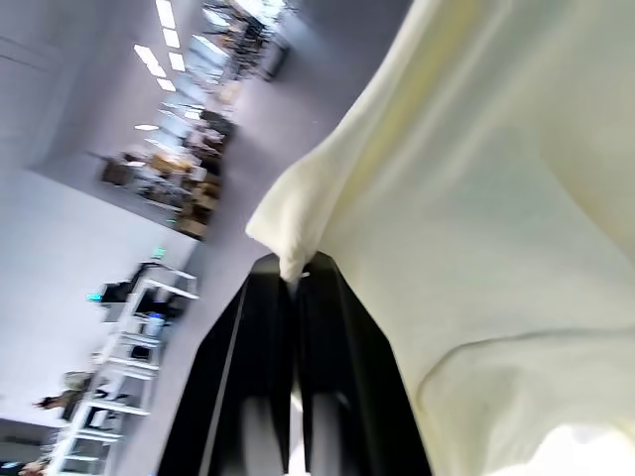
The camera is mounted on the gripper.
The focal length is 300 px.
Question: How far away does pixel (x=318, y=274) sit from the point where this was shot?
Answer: 76 millimetres

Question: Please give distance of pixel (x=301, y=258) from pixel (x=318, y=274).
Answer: 7 millimetres

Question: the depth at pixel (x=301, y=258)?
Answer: 78 millimetres

